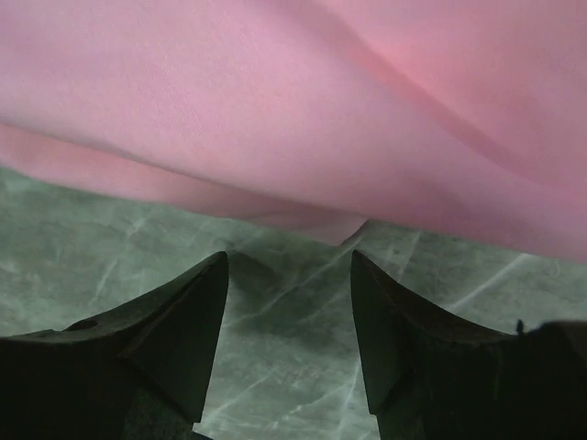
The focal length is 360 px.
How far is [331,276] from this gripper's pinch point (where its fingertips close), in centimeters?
2.0

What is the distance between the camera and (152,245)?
0.504 feet

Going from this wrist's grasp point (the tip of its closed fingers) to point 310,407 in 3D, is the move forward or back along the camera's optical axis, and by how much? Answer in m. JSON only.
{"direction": "forward", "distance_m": 0.027}

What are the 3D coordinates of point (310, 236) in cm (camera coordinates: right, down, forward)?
(0.4, 0.8, 14.8)

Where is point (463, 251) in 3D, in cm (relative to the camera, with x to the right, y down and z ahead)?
(6.7, 1.4, 14.7)

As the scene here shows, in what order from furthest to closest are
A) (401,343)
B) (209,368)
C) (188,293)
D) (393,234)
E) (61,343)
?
(393,234), (209,368), (188,293), (401,343), (61,343)

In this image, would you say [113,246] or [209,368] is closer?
[209,368]

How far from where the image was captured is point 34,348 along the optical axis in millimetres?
43

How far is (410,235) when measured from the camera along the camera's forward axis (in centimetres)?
14.6

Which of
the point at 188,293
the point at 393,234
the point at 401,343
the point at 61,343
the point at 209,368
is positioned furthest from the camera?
the point at 393,234

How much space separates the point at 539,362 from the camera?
0.036 meters

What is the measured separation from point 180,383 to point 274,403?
0.099 metres

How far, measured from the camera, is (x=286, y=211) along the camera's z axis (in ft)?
0.441

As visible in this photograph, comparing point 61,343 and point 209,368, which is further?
point 209,368

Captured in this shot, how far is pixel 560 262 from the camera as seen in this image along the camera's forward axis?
0.146 m

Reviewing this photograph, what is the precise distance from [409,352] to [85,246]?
0.474 feet

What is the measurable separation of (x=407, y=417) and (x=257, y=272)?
9.3 cm

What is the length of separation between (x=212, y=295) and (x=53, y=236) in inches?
3.34

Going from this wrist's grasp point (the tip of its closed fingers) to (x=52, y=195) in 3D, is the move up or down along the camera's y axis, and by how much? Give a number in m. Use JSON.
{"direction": "up", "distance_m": 0.028}

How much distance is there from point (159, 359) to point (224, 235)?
0.245 feet

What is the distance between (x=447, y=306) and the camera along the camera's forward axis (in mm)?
155

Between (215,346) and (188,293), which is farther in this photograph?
(215,346)

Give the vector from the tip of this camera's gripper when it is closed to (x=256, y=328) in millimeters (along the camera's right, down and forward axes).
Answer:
(-15, 32, 14)

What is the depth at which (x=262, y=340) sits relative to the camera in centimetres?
16.5

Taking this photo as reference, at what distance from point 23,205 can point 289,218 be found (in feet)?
0.376

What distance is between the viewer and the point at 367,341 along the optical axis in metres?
0.111

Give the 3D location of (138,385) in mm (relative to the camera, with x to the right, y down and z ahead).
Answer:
(-32, 33, 71)
